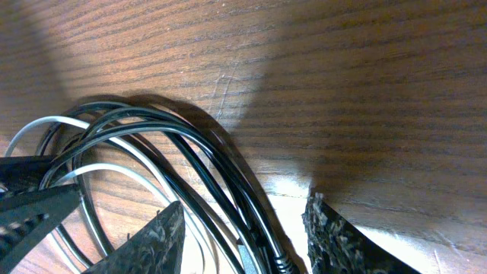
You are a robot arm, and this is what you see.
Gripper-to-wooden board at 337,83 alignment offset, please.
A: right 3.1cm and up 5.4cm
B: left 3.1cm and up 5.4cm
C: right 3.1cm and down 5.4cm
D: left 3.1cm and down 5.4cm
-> A: right 3.1cm and up 5.4cm
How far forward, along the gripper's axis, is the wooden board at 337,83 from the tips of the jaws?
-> 0.7cm
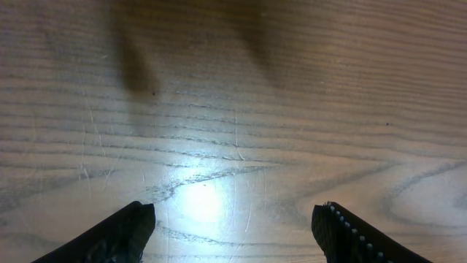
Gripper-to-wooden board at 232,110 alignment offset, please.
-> left 0.1cm and up 1.8cm
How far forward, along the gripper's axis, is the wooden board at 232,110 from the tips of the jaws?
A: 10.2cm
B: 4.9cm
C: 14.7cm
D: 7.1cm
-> D: 7.1cm
